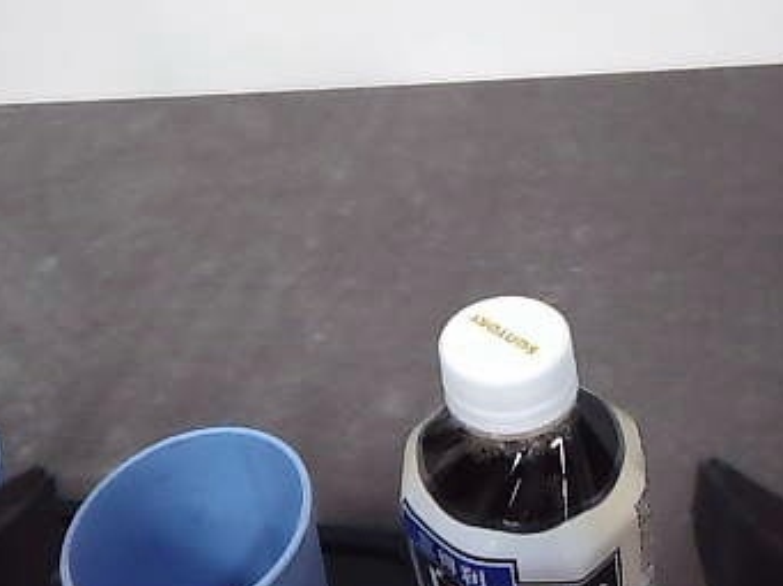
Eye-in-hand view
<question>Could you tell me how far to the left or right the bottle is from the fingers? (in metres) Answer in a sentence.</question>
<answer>Lining my fingers up with the bottle takes a sideways move of 0.034 metres to the right.</answer>
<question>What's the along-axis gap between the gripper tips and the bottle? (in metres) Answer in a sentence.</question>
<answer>The approach depth from the fingertips to the bottle is about 0.096 metres.</answer>
